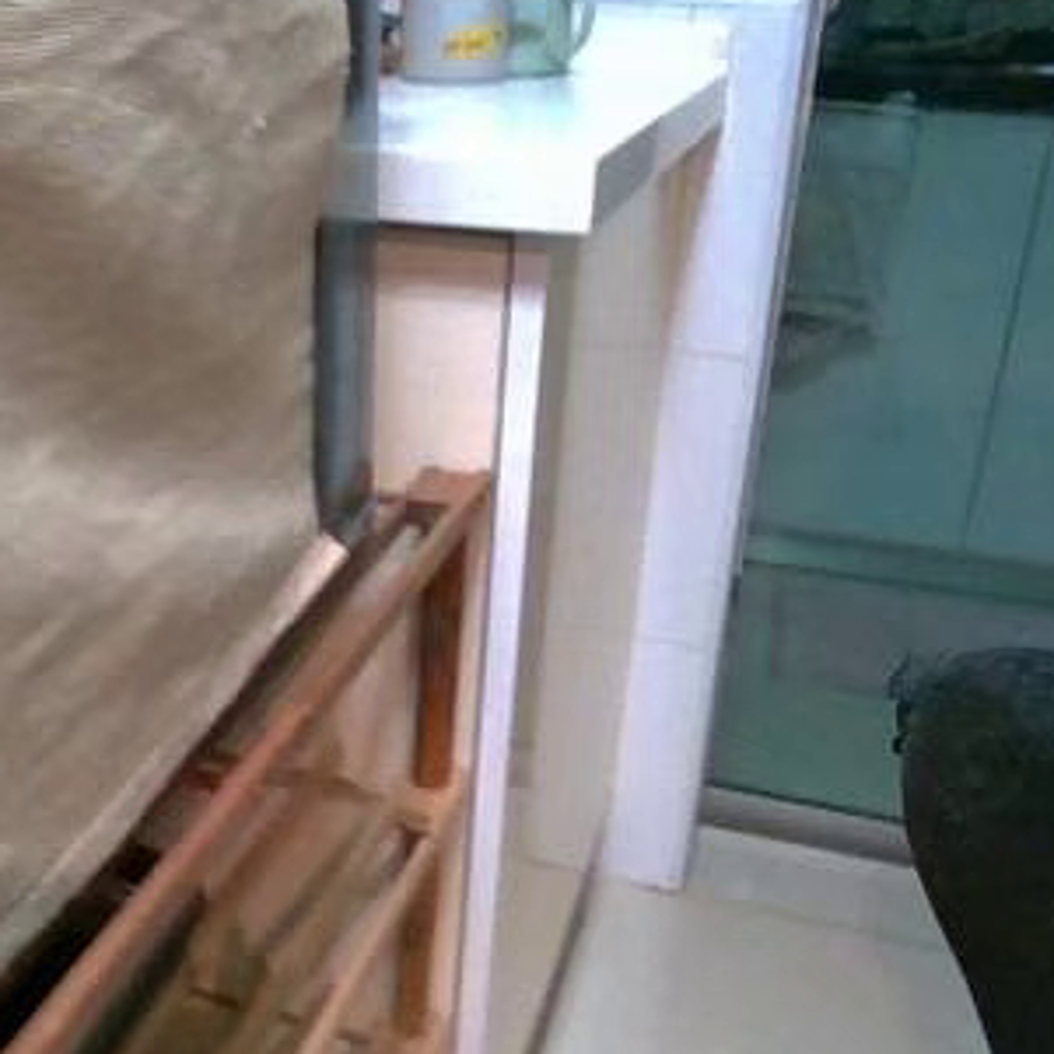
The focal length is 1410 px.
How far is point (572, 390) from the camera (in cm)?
76.3
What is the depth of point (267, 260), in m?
0.441
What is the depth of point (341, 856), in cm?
70.6
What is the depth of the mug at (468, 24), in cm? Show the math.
Physical size: about 7.1 cm
Edges: (404, 24), (509, 24)
Apparent size = 509 - 404 = 105 px
Distance = focal length * physical size / apparent size = 1410 * 7.1 / 105 = 95.3 cm
